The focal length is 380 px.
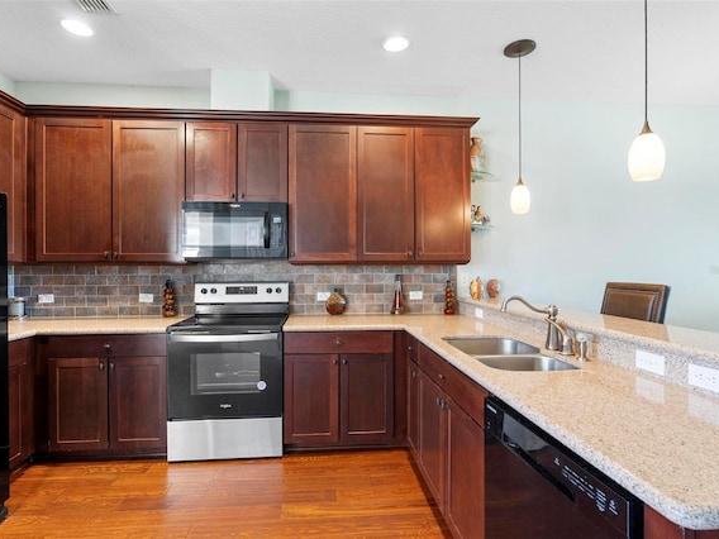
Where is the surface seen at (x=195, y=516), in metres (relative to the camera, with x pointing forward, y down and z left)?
(1.94, 1.27, 0.85)

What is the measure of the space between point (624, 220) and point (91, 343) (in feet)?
14.2

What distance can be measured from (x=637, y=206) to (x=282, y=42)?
3.29 meters

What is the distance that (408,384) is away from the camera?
2.57 metres

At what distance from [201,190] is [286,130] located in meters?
0.75

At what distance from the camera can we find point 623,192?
3.47 m

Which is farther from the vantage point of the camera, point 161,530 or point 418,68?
point 418,68

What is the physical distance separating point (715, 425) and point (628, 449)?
36 centimetres

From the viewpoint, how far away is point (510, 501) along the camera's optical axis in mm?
1174

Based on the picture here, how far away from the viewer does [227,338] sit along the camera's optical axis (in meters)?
2.46

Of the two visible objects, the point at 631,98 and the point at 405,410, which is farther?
the point at 631,98

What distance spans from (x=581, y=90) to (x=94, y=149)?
3.80 m

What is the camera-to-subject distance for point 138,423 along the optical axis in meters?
2.45

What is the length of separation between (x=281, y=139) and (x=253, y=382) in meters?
1.73

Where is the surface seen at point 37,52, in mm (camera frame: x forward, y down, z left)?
(2502, -1458, 2165)

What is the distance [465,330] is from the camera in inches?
93.2

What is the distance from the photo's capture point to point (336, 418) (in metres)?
2.58

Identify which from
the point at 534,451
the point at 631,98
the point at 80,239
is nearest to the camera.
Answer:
the point at 534,451

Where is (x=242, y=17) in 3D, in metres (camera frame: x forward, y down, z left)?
(2.17, -1.45, 0.67)

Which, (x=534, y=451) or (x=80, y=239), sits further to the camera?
(x=80, y=239)

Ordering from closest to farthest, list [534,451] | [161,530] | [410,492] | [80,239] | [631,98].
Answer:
[534,451] → [161,530] → [410,492] → [80,239] → [631,98]

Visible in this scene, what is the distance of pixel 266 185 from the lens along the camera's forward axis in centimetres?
277

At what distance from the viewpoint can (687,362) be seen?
4.24ft
